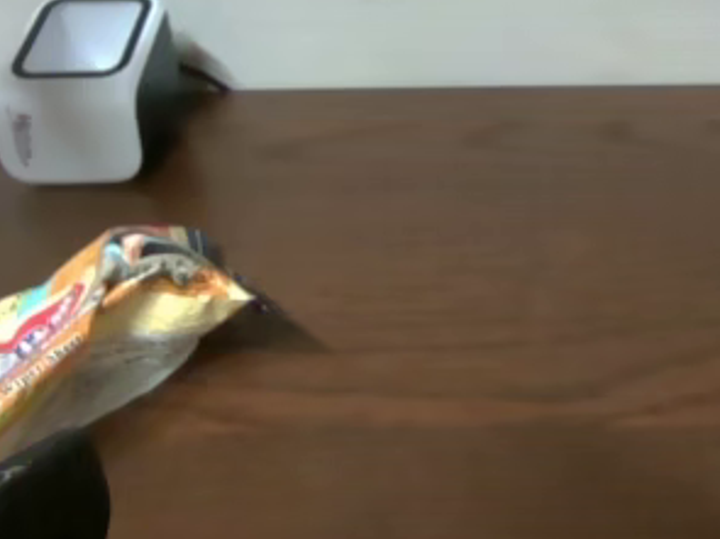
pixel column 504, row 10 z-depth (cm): 56
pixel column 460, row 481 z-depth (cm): 30
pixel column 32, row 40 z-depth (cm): 52
